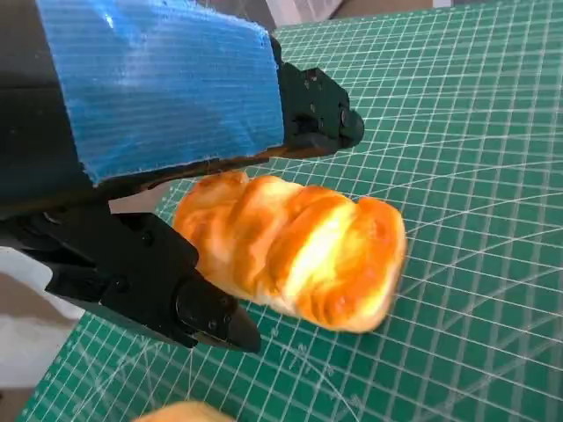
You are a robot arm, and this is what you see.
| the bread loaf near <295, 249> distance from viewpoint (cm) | 13.4 |
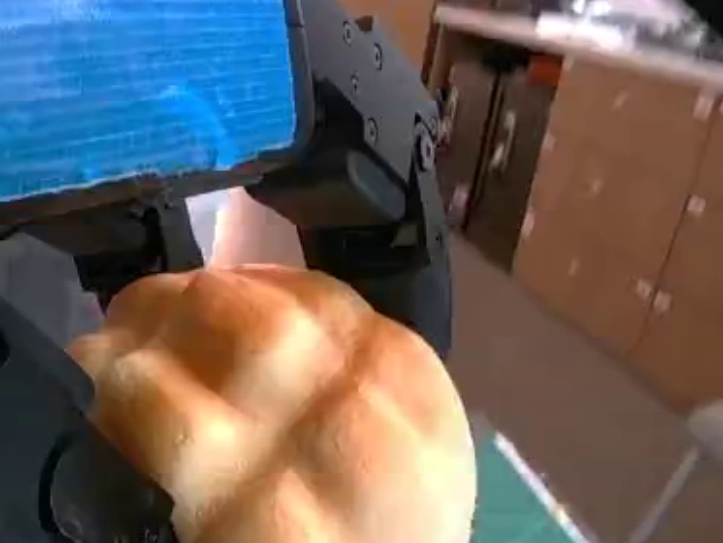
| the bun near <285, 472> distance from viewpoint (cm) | 11.3 |
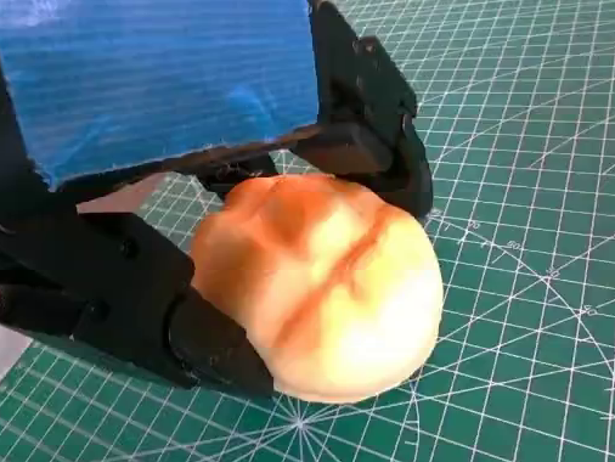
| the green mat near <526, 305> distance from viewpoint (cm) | 14.3 |
